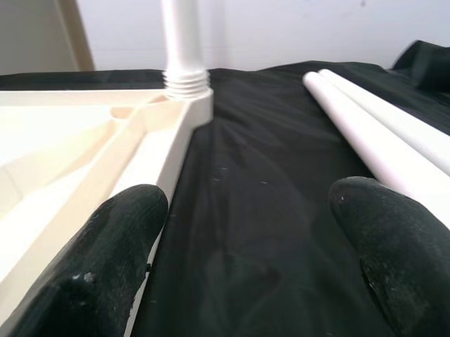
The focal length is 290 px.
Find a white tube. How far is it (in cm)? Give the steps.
Pixel: (356, 126)
Opposite edges: (366, 164), (391, 132)
Size in the image = √((391 - 366)² + (164 - 132)²) = 41 px
Real size ≈ 3.3 cm
Depth = focal length × real size / size in the image = 290 × 3.3 / 41 = 23.3 cm
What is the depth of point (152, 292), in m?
0.150
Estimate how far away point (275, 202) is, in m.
0.217
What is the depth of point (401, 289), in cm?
6.5
